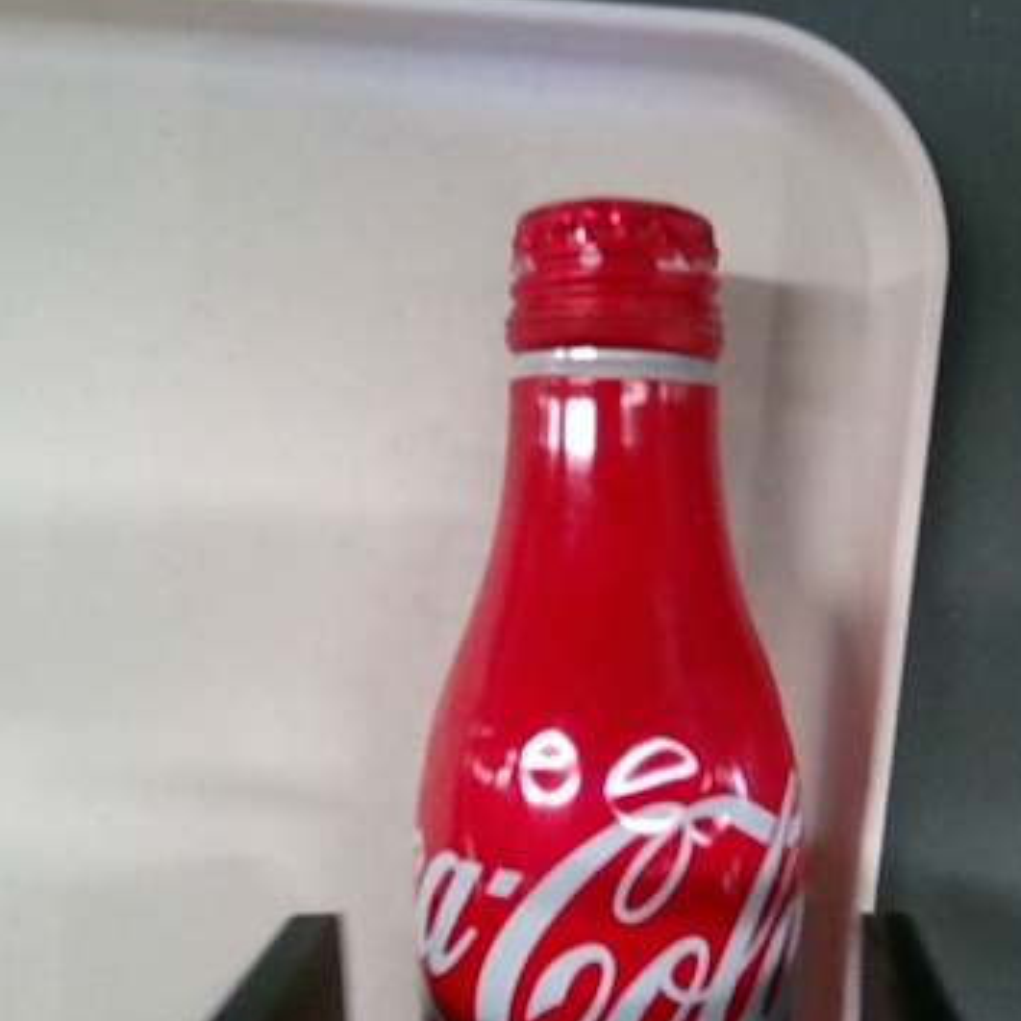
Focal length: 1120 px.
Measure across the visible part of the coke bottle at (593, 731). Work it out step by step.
True span: about 4.5 cm
Opposite edges: (431, 731), (788, 731)
Span in pixels = 788 - 431 = 357 px
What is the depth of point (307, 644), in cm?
18.2
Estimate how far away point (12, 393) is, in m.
0.180
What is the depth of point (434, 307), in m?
0.178
